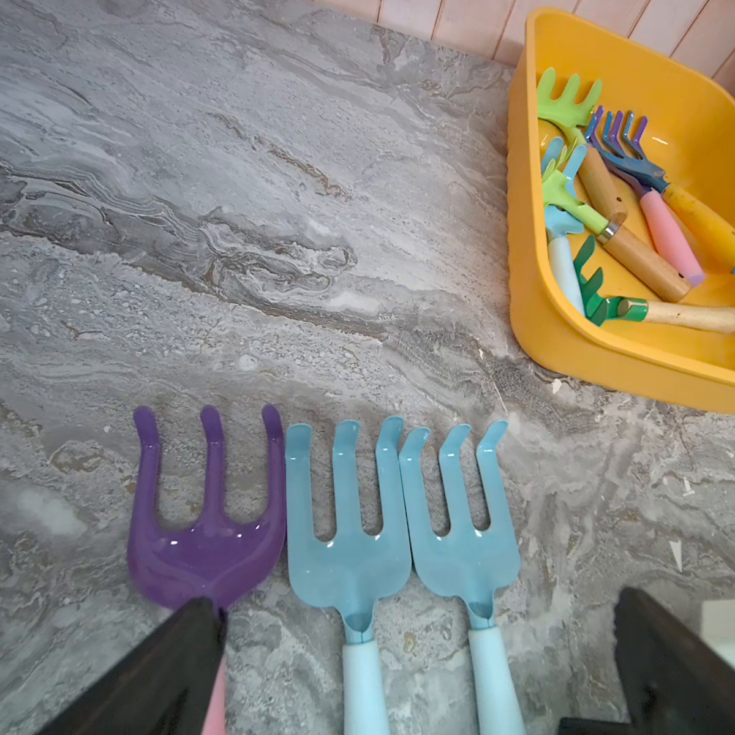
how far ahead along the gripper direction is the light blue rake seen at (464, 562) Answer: 9.9 cm.
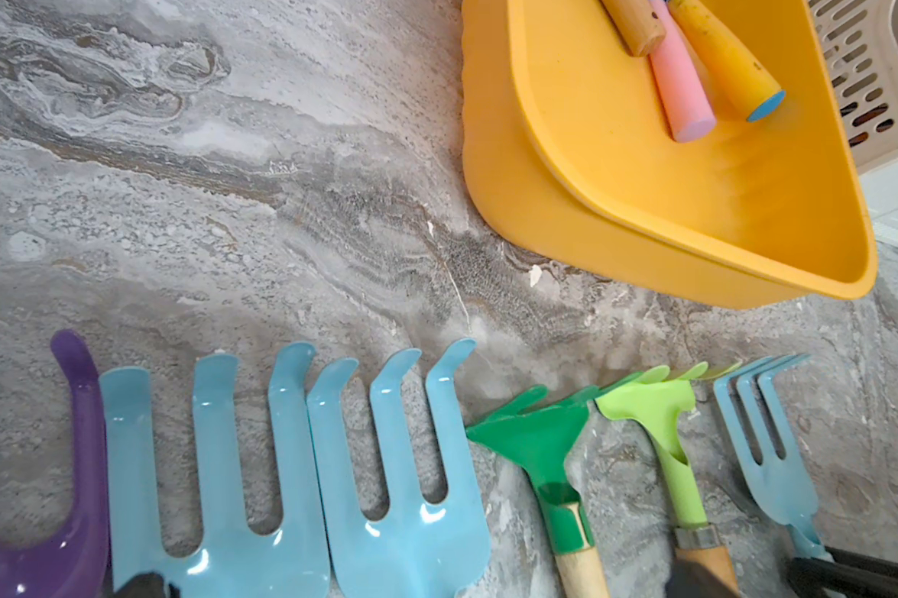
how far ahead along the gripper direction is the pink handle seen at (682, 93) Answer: 29.3 cm.
